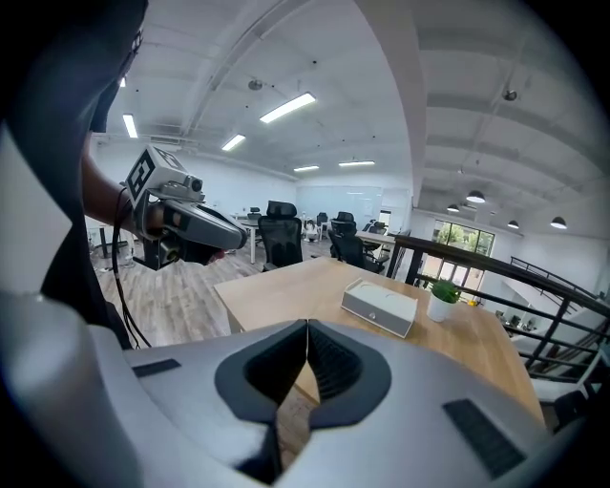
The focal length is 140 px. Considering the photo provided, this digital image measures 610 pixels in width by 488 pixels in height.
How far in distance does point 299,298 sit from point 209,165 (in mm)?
5598

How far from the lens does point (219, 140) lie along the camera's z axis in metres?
3.80

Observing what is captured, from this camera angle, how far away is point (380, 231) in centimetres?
394.5

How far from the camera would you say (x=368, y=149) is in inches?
172.96

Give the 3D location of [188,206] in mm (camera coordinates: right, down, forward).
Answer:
(-139, -46, 143)

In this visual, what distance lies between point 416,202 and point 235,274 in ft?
21.56

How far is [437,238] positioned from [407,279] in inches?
242.89

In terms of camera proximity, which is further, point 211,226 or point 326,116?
point 326,116

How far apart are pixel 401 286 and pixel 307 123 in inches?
183.56

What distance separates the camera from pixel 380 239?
2.45 metres

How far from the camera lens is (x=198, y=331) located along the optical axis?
1.02 m

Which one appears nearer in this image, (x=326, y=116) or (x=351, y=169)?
(x=326, y=116)

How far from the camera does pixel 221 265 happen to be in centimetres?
253.8

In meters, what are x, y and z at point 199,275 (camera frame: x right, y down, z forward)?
(-1.726, 0.504, 2.024)

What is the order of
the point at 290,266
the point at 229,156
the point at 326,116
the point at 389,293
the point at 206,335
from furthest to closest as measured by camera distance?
the point at 229,156 > the point at 326,116 > the point at 206,335 > the point at 290,266 > the point at 389,293

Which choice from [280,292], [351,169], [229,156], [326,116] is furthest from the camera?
[351,169]

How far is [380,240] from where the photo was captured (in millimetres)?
2362

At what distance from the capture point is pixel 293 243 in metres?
1.59

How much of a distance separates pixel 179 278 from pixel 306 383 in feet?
8.42

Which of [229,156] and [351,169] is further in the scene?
[351,169]

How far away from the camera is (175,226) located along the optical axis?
0.426ft

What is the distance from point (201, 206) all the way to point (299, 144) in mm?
5761

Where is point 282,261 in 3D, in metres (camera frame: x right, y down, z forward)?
(-0.241, 0.181, 1.488)
